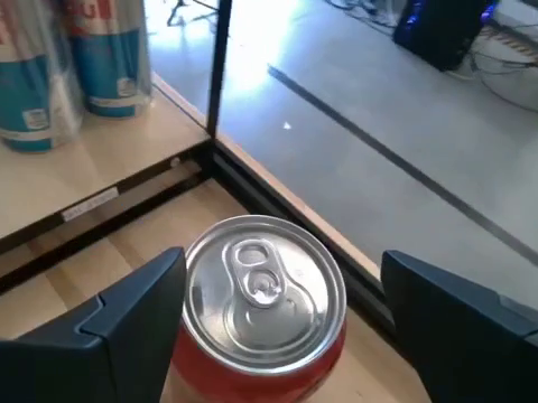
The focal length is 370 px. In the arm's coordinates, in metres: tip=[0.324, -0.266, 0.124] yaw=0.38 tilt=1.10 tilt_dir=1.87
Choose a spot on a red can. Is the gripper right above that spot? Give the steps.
Red can: pixel (262, 293)
Going straight down, the gripper lands at: (285, 284)
Gap right in the picture: about -0.007 m
Gap up in the picture: about -0.004 m
Picture right, in the arm's axes = (cos(yaw), sin(yaw)) = (cos(0.38), sin(0.38)) = (0.929, 0.371)
Picture up, in the arm's axes = (-sin(yaw), cos(yaw)) = (-0.371, 0.929)
Move = gap right * picture right + gap up * picture up = -0.007 * (0.929, 0.371) + (-0.004) * (-0.371, 0.929) = (-0.005, -0.006) m
New position = tip + move = (0.324, -0.266) + (-0.005, -0.006) = (0.319, -0.272) m
Length of the move = sqrt((-0.005)^2 + (-0.006)^2) = 0.008 m
Lined up (within 0.02 m)? 0.008 < 0.02, so yes
